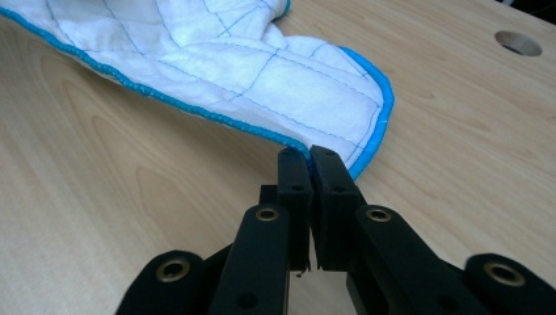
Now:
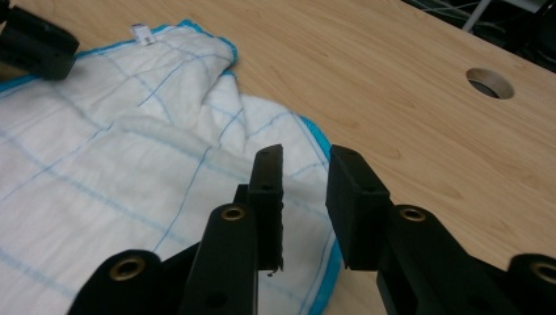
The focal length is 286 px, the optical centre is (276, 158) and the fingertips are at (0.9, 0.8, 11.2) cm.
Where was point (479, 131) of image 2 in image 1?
[506, 81]
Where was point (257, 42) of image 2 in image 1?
[300, 4]
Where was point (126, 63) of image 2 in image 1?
[211, 2]
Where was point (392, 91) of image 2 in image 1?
[424, 47]
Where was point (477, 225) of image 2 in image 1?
[503, 150]
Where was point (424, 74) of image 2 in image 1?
[454, 34]
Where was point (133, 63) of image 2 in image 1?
[216, 3]
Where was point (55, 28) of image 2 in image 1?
out of view
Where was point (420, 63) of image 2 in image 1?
[450, 26]
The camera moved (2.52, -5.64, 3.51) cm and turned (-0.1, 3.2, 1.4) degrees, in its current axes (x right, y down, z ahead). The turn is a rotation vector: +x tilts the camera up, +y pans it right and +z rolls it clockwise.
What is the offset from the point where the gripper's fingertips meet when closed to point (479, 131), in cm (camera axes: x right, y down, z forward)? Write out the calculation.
Match in image 1: (506, 81)
Lens distortion: small
Corrected for the turn = (506, 81) rotated by (0.1, -3.2, -1.4) degrees = (479, 78)
Parallax in y = 78 - 131 = -53 px
Pixels from centre = 78 - 158 = -80 px
Depth = (focal length · move down - pixels from centre · move ahead) / parallax = (286 · (-5.64) - (-80) · 3.51) / (-53) = (-1613.04 - (-280.8)) / (-53) = -1332.24 / (-53) = 25.1 cm
Right of the camera ≈ 18.0 cm
Down from the camera ≈ -2.3 cm
From the fingertips = (right, down, depth) - fingertips = (18.0, -2.3, 25.1) - (0.9, 0.8, 11.2) = (17.1, -3.1, 13.9) cm
Between the fingers? no
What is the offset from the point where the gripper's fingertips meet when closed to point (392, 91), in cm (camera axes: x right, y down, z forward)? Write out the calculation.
Match in image 1: (424, 47)
Lens distortion: small
Corrected for the turn = (424, 47) rotated by (0.1, -3.2, -1.4) degrees = (402, 46)
Parallax in y = 46 - 91 = -45 px
Pixels from centre = 46 - 158 = -112 px
Depth = (focal length · move down - pixels from centre · move ahead) / parallax = (286 · (-5.64) - (-112) · 3.51) / (-45) = (-1613.04 - (-393.12)) / (-45) = -1219.92 / (-45) = 27.1 cm
Right of the camera = (x - centre x) · depth / focal length = (392 - 276) · 27.1 / 286 = 11.0 cm
Down from the camera = (y - centre y) · depth / focal length = (91 - 158) · 27.1 / 286 = -6.3 cm
From the fingertips = (right, down, depth) - fingertips = (11.0, -6.3, 27.1) - (0.9, 0.8, 11.2) = (10.1, -7.1, 15.9) cm
Between the fingers? no
